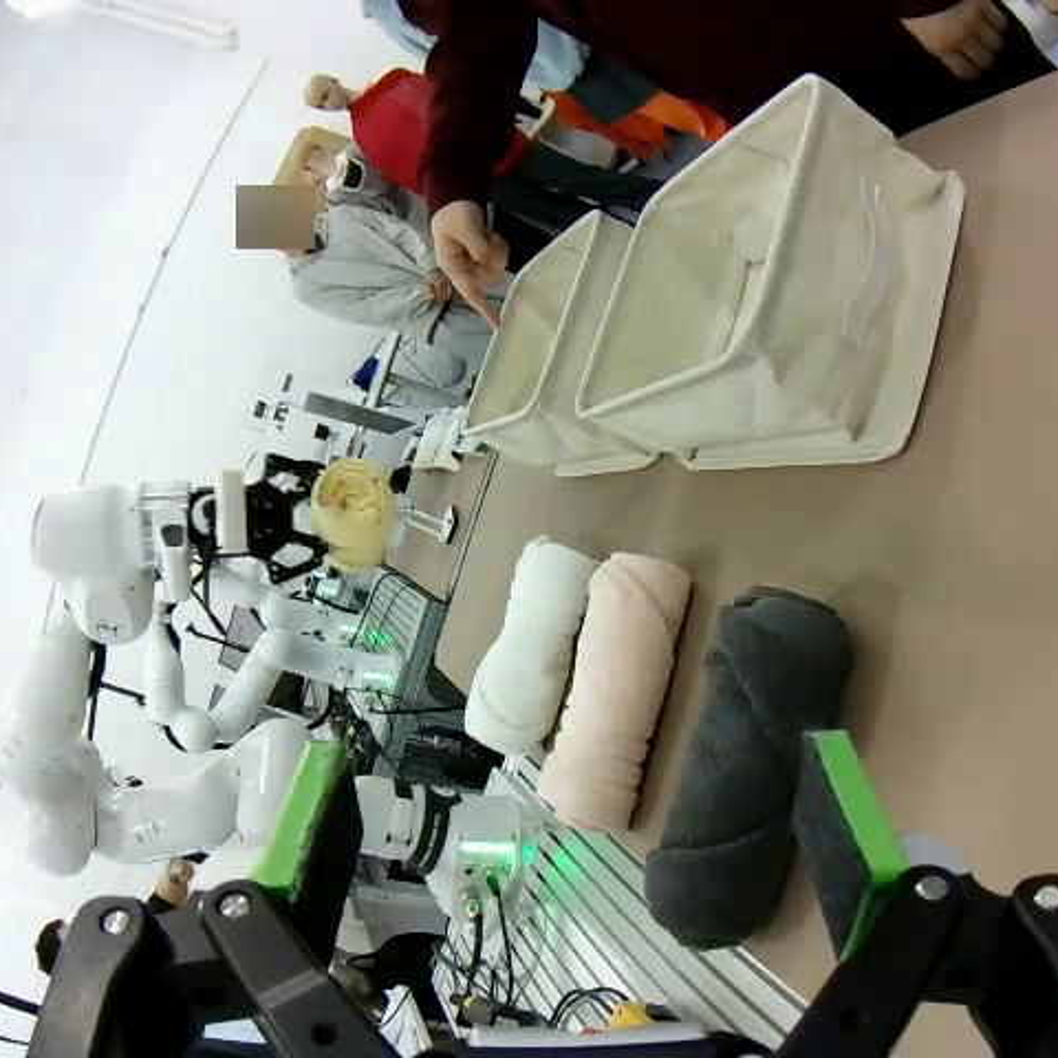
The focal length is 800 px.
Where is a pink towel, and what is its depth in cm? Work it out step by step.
Pixel: (589, 781)
Edges: (579, 827), (648, 558)
Size in pixels = sqrt((648 - 579)^2 + (827 - 558)^2) = 278 px
Physical size: about 21.4 cm
Depth = focal length * physical size / size in pixels = 800 * 21.4 / 278 = 61.6 cm
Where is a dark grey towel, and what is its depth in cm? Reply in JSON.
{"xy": [781, 651], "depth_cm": 41.9}
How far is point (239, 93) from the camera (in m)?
4.056
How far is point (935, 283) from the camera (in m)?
0.461
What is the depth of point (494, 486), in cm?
129.8
